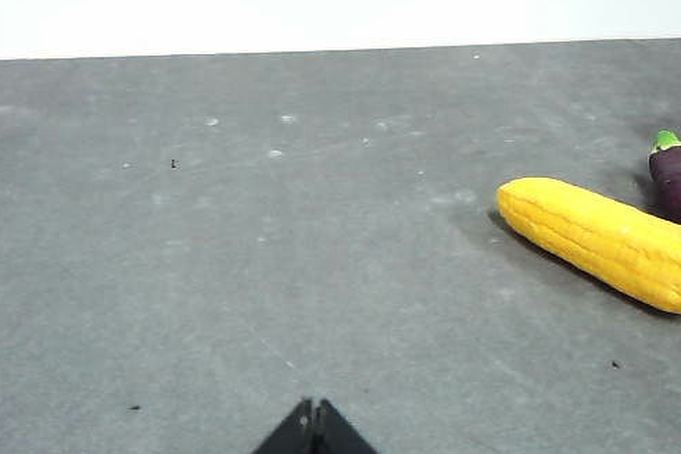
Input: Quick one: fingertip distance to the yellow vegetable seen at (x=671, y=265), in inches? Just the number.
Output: 9.7
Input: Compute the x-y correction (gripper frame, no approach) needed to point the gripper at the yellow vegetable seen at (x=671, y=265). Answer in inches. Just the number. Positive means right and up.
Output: (6.7, -0.9)
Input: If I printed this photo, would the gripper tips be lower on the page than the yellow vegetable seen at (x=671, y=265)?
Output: yes
